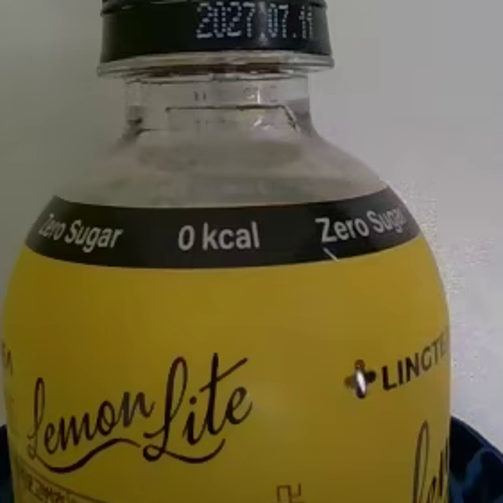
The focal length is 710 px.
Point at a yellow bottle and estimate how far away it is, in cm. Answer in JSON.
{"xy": [228, 392], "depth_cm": 8.0}
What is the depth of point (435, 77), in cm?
14.1
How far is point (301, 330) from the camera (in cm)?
8.3
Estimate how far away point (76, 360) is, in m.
0.102
